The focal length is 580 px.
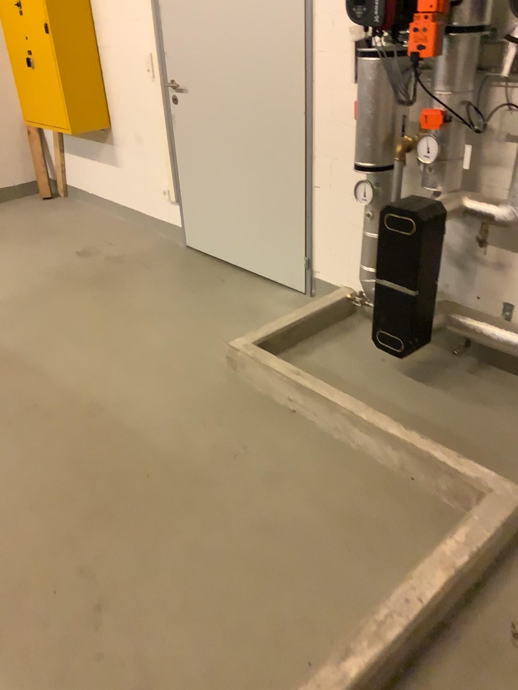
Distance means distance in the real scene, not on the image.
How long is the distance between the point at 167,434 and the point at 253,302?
1136 millimetres

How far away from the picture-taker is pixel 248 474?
200cm

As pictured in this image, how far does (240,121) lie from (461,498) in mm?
2239

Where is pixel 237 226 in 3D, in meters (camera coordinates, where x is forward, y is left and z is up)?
(3.45, 0.12, 0.67)

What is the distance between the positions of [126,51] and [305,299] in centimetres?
200

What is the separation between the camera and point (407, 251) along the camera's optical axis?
2.08 m

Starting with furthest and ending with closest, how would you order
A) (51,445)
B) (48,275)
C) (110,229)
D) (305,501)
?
1. (110,229)
2. (48,275)
3. (51,445)
4. (305,501)

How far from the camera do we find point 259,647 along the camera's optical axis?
57.6 inches

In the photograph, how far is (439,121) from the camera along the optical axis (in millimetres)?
2031

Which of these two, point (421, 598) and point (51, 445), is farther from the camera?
point (51, 445)

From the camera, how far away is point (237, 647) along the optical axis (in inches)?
57.6

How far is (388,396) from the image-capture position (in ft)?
7.68

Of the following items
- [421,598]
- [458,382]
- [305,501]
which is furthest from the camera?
[458,382]

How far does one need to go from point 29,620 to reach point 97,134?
11.5 ft

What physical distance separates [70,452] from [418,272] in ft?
4.76

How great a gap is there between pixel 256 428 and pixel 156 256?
1.95 meters

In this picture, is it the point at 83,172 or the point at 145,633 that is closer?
the point at 145,633

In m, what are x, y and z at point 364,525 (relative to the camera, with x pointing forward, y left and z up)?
(1.79, -0.33, -0.58)

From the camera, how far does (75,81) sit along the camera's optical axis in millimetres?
3941

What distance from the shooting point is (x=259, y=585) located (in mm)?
1614

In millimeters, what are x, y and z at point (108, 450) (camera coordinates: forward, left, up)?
(2146, 559, -420)

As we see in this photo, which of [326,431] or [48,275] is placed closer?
[326,431]

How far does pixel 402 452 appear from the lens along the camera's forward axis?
6.39ft
